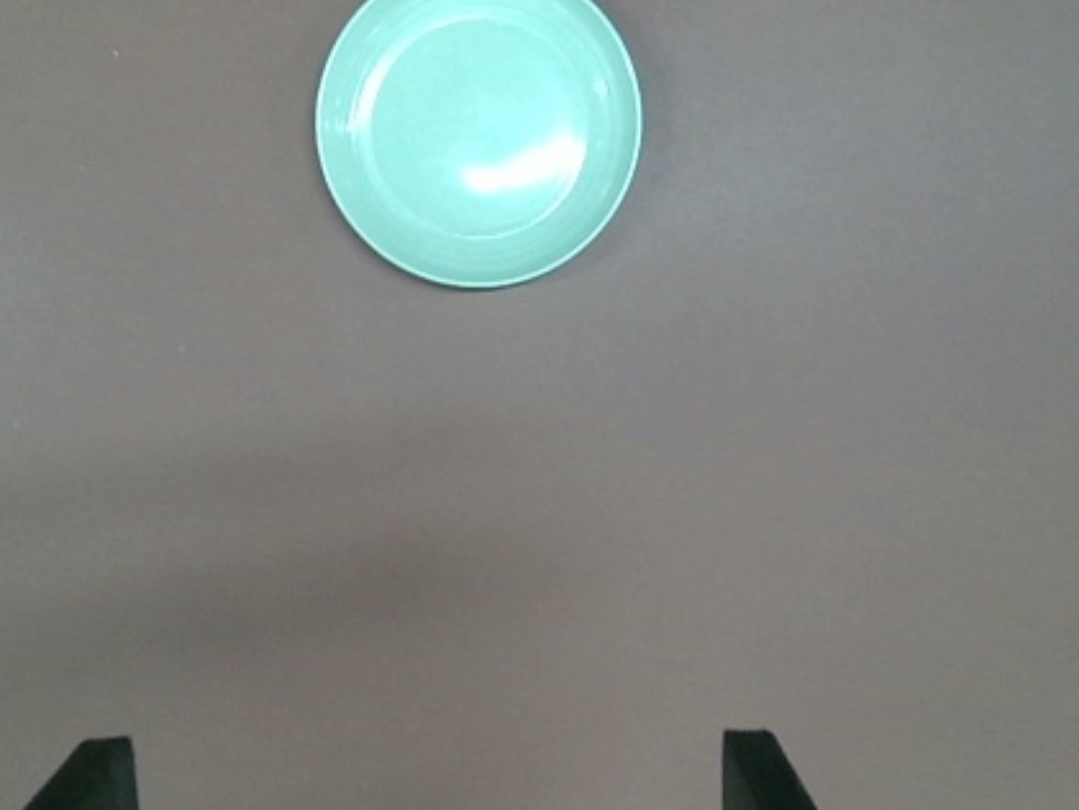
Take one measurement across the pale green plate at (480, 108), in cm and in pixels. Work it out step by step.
Physical size: about 19.7 cm
Edges: (316, 121), (639, 121)
Apparent size = 639 - 316 = 323 px
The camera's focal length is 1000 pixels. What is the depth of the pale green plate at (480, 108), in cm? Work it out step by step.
Depth = focal length * physical size / apparent size = 1000 * 19.7 / 323 = 61.0 cm
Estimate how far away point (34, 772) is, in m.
0.677
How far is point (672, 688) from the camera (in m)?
0.655
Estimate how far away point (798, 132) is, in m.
0.617
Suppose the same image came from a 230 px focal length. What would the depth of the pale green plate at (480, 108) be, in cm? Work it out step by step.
Depth = focal length * physical size / apparent size = 230 * 19.7 / 323 = 14.0 cm
